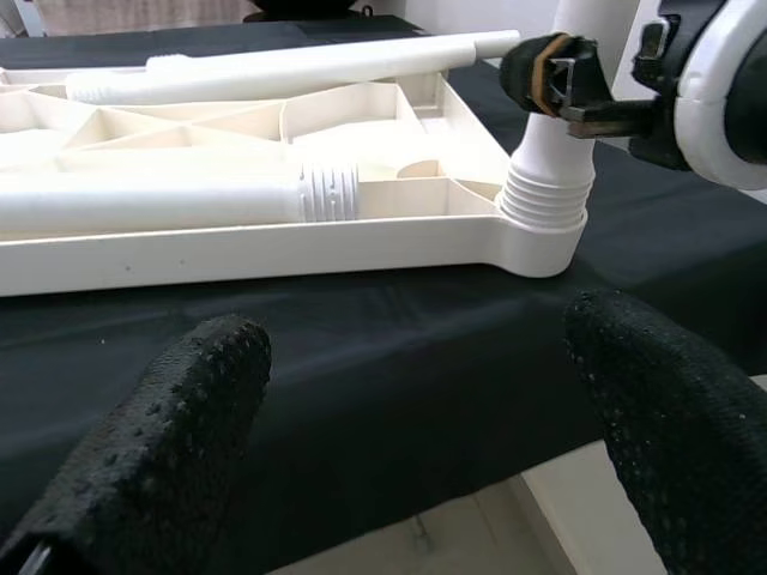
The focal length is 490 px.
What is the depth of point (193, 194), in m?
0.250
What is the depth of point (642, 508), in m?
0.076
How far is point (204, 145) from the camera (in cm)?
36.4
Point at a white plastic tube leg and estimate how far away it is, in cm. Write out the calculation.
Pixel: (52, 204)
Edges: (177, 178), (179, 228)
Size in pixels = √((179 − 177)² + (228 − 178)²) = 50 px
True size ≈ 2.6 cm
Distance = focal length × true size ÷ size in pixels = 490 × 2.6 ÷ 50 = 25.5 cm
